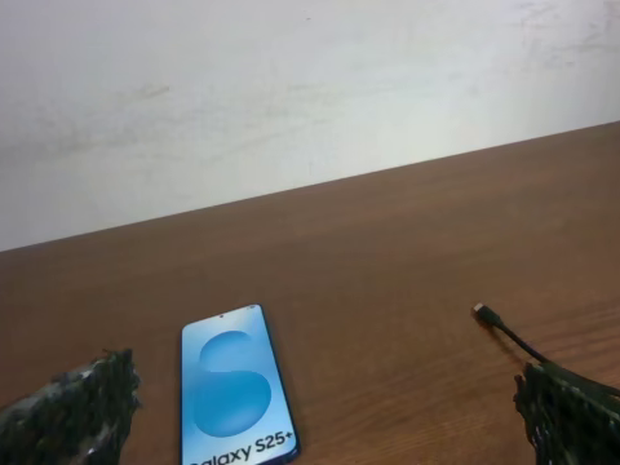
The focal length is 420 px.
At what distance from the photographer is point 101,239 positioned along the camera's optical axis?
1.938ft

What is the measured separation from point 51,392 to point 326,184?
57.5cm

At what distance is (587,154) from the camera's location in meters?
0.600

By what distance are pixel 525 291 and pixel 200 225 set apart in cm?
41.1

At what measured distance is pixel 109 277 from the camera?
1.642ft

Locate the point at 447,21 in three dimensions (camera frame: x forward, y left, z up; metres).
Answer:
(0.577, -0.194, 0.298)

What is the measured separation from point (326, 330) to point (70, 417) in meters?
0.293

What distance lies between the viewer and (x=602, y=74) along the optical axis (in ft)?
2.155

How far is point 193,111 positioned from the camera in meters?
0.570

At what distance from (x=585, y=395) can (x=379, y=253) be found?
38.7 centimetres

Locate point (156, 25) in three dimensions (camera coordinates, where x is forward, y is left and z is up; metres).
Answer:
(0.517, 0.185, 0.251)

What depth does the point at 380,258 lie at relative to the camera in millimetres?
448

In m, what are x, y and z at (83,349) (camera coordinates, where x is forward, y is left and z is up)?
(0.393, 0.206, -0.107)

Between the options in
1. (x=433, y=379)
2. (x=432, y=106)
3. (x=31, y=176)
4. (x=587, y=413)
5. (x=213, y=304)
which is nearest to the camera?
(x=587, y=413)

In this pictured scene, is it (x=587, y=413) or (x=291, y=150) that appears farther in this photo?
(x=291, y=150)

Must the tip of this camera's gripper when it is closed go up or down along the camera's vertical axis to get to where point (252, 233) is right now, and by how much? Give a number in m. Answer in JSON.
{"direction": "up", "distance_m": 0.033}

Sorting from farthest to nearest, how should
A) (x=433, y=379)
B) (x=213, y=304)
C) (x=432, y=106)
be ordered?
1. (x=432, y=106)
2. (x=213, y=304)
3. (x=433, y=379)

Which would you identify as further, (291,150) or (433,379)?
(291,150)

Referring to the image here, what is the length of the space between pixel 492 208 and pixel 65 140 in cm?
55.0

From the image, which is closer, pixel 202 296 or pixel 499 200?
pixel 202 296

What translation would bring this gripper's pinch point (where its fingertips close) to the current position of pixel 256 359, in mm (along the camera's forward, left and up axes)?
(241, 47, -67)

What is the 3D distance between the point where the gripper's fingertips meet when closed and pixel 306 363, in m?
0.250

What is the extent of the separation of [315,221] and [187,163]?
0.206m

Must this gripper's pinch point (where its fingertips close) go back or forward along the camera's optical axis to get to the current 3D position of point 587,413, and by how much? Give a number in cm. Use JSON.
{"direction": "back", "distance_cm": 2.9}

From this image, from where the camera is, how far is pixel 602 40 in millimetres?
631

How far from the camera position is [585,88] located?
66.3 cm

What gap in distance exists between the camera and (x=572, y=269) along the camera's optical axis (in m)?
0.379
